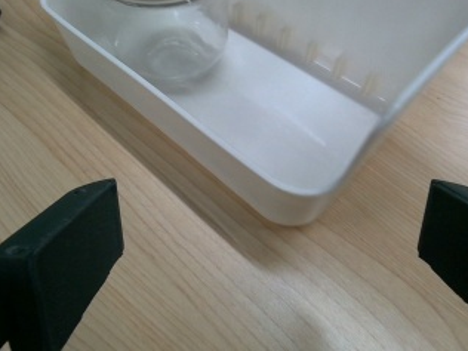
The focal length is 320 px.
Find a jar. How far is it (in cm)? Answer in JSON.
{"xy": [168, 39], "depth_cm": 19.1}
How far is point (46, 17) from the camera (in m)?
0.282
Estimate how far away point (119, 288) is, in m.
0.156
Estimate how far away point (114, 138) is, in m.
0.208
